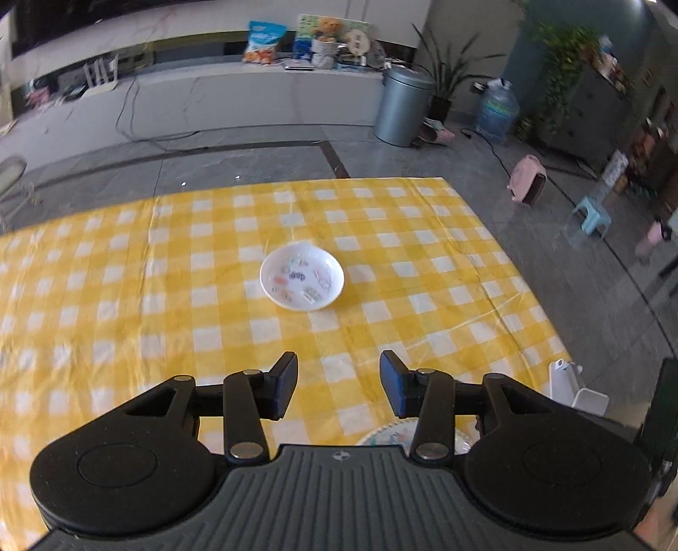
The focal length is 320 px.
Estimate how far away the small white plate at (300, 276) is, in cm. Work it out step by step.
Real size: about 9.8 cm
Edges: (263, 261), (339, 294)
Size in the image = sqrt((339 - 263)^2 + (294 - 261)^2) = 83 px
Depth = focal length * real size / size in the image = 320 * 9.8 / 83 = 37.8 cm
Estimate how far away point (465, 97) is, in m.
1.866
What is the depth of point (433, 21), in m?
1.353
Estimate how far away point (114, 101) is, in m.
1.018
